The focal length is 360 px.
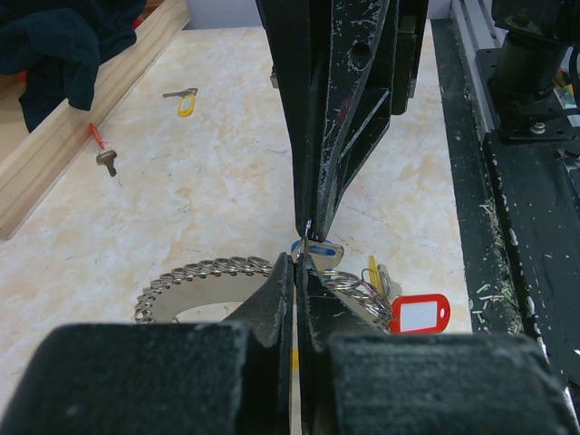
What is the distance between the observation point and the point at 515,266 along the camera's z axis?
288 millimetres

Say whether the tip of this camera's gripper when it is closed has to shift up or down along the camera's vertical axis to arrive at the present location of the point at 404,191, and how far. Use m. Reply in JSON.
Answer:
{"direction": "up", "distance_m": 0.045}

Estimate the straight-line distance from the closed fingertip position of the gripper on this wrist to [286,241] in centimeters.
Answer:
17.5

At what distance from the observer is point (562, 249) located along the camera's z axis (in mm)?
283

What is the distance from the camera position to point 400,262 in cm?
29.7

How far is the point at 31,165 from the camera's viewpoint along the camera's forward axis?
1.263 ft

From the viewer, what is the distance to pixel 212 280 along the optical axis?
0.163 m

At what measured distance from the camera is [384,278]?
11.05 inches

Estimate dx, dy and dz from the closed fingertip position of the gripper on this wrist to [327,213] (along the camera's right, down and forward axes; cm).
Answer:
(1.4, -2.1, 0.9)

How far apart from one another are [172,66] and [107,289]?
1.369ft

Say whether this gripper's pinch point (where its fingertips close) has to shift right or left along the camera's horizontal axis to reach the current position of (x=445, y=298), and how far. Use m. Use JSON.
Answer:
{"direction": "right", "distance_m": 0.083}

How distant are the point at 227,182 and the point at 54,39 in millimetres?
268

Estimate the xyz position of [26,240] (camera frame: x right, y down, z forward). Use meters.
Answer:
(-0.277, 0.023, 0.362)

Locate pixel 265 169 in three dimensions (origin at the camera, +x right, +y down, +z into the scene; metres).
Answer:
(-0.033, -0.054, 0.392)

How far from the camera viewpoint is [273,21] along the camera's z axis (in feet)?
0.432

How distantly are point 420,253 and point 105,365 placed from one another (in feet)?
0.969

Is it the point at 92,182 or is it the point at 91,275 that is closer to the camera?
the point at 91,275

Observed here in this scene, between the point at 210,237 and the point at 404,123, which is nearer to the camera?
the point at 210,237

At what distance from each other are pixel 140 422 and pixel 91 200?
1.382ft

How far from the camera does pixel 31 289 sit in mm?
322

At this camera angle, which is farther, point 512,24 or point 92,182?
point 92,182

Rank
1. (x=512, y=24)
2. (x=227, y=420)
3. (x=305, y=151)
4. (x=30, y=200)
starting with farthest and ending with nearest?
(x=30, y=200)
(x=512, y=24)
(x=305, y=151)
(x=227, y=420)

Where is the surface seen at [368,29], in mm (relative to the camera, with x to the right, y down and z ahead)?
(26, -67, 125)

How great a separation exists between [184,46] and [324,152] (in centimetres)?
59.7

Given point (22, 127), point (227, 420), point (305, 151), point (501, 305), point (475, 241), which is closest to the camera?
point (227, 420)

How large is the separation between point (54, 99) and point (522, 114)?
59.2 cm

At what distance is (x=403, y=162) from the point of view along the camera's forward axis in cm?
37.4
